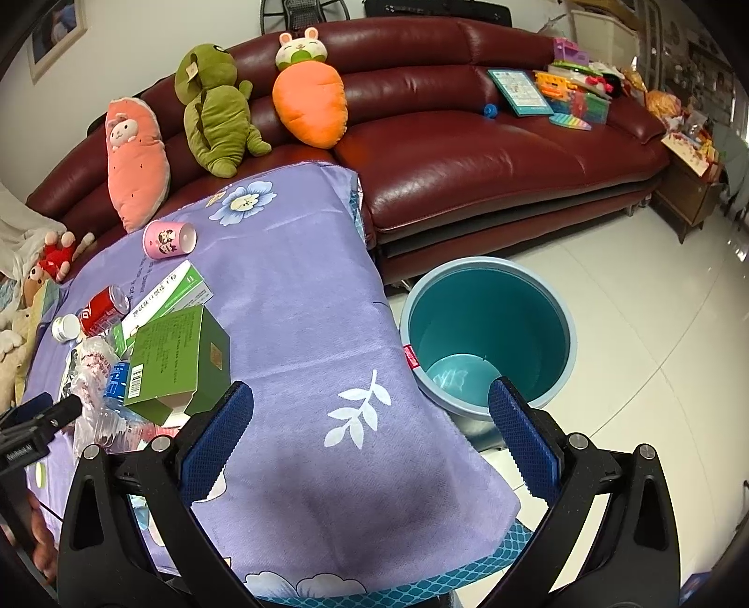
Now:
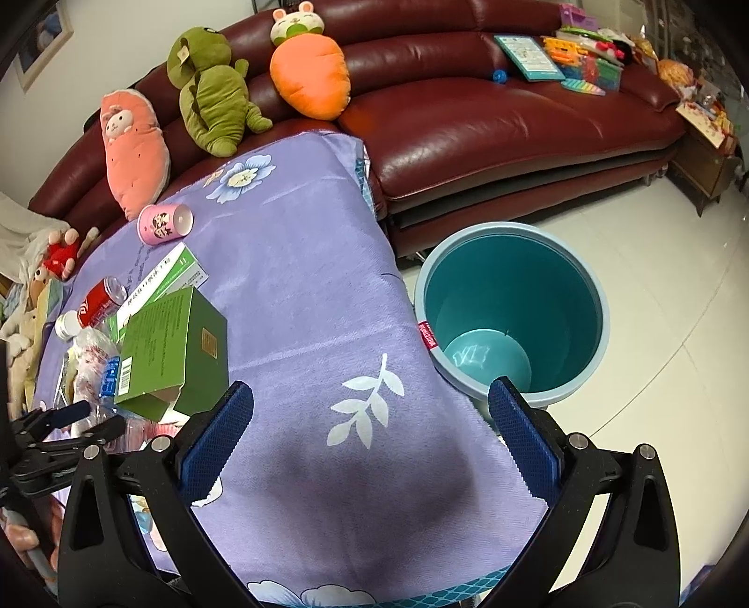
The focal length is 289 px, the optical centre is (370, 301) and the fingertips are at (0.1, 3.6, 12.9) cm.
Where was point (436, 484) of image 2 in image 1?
[419, 481]
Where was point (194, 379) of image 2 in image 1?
[204, 387]
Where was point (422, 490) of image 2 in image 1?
[407, 486]
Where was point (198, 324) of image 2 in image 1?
[207, 339]
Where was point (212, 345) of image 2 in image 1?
[218, 358]
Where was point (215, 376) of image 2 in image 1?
[221, 385]
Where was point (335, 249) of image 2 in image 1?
[335, 278]
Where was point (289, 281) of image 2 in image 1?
[292, 304]
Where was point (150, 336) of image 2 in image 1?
[162, 346]
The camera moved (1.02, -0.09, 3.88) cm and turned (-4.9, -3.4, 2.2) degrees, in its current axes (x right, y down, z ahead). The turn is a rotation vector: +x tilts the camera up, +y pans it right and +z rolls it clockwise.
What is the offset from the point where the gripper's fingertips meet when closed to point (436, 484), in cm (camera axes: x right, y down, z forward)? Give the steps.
Match in image 1: (419, 481)
Lens distortion: significant, but it mostly cancels in the depth
Corrected for the turn = (419, 481) rotated by (4.9, 3.4, -2.2) degrees = (440, 448)
Shift in y = 448 − 484 = -36 px
Pixels from centre = 448 − 301 = 147 px
Depth = (focal length × move down − pixels from centre × move ahead) / shift = (289 × (-0.09) − 147 × 3.88) / (-36) = (-26.01 − 570.36) / (-36) = -596.37 / (-36) = 16.6 cm
Right of the camera ≈ 4.5 cm
Down from the camera ≈ 12.6 cm
From the fingertips = (right, down, depth) − fingertips = (4.5, 12.6, 16.6) − (0.1, 3.6, 12.9) = (4.4, 9.0, 3.7) cm
If I closed now, would that point be between the fingertips? no
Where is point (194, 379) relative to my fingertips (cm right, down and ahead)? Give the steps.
Match in image 1: (204, 387)
Lens distortion: too large to triangulate
Estimated depth ≈ 18.1 cm
Right of the camera ≈ -13.1 cm
Down from the camera ≈ 5.8 cm
From the fingertips = (right, down, depth) − fingertips = (-13.1, 5.8, 18.1) − (0.1, 3.6, 12.9) = (-13.2, 2.2, 5.2) cm
If I closed now, would that point be between the fingertips? no
